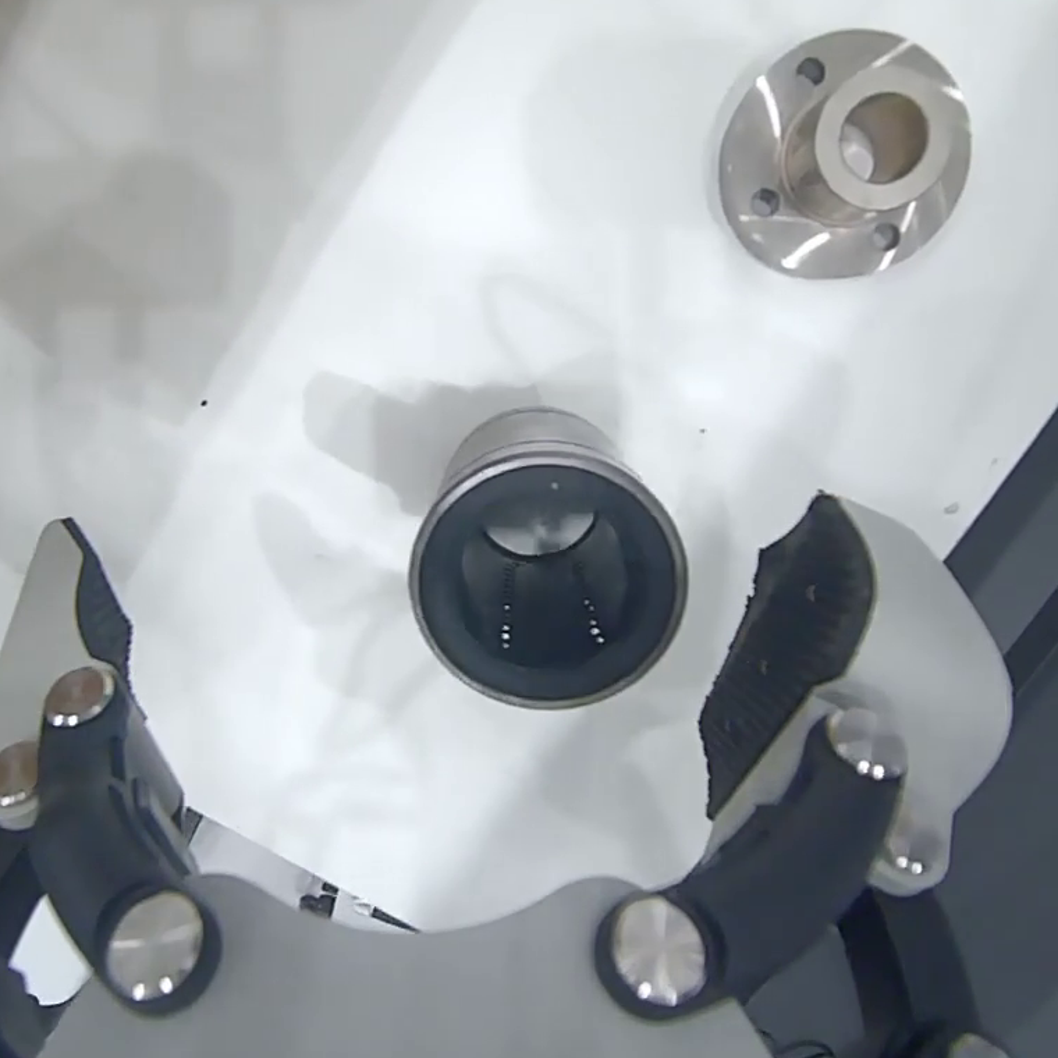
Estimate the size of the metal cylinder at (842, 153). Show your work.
Real size ≈ 5.6 cm
Edges: (721, 153), (969, 153)
Apparent size = 969 − 721 = 248 px
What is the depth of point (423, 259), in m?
0.184
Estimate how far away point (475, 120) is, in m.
0.174
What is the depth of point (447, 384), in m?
0.190
